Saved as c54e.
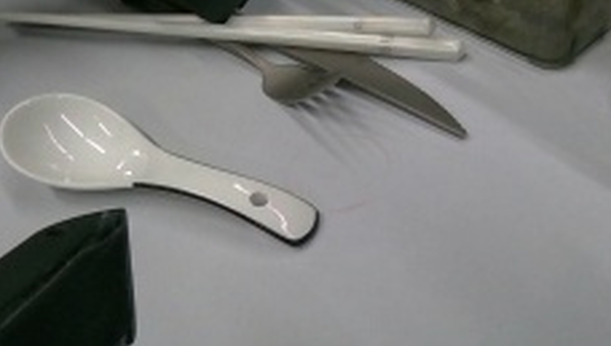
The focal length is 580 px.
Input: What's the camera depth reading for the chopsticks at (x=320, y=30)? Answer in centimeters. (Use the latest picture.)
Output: 26.9
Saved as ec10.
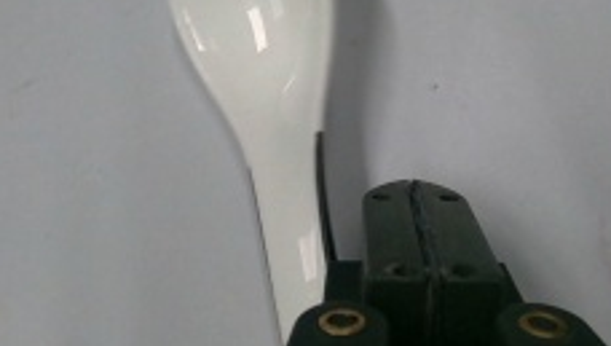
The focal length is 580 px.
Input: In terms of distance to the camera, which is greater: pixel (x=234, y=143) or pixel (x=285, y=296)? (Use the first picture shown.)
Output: pixel (x=234, y=143)
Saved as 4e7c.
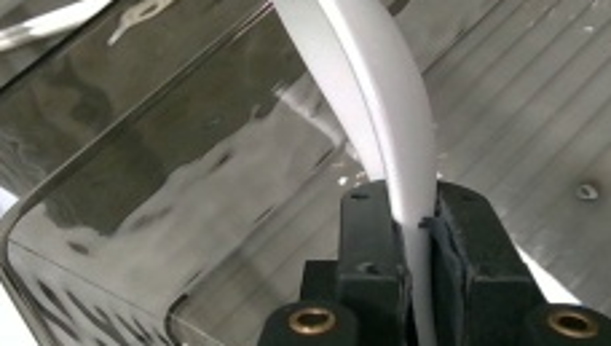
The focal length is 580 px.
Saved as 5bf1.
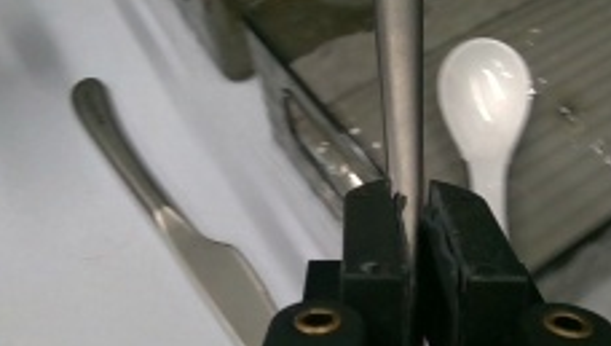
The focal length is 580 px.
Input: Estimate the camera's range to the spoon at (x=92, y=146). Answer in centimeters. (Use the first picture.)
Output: 24.3
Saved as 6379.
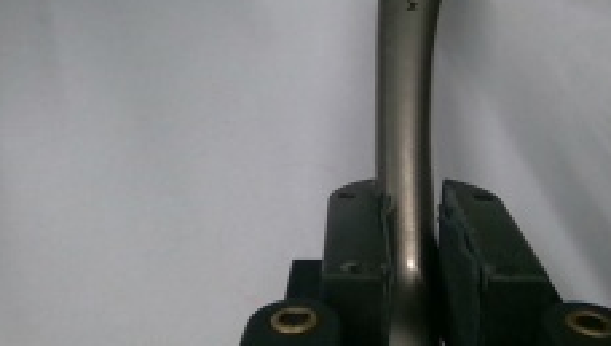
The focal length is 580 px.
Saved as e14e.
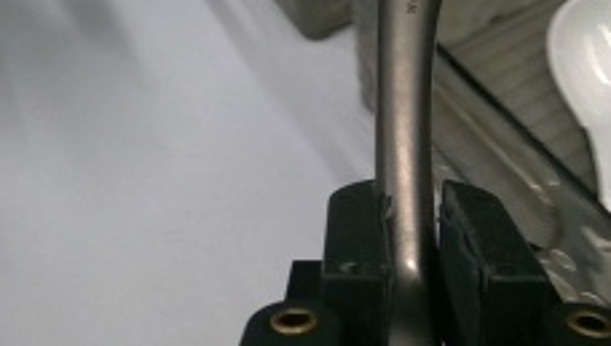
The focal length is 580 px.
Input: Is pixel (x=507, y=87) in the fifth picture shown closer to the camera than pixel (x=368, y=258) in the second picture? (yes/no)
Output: no
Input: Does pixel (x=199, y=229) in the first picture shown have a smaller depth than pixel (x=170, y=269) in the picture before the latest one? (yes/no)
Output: no
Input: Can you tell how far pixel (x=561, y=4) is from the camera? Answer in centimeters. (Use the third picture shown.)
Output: 21.4
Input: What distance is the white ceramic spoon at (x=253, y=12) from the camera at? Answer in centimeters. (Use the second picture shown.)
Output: 11.0
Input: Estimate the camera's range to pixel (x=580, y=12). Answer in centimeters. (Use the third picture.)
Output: 21.0
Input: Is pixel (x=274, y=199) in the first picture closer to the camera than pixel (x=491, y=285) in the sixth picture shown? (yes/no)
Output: no
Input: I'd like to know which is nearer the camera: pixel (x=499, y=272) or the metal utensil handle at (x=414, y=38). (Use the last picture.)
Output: pixel (x=499, y=272)
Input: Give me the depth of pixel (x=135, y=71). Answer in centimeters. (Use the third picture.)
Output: 17.8
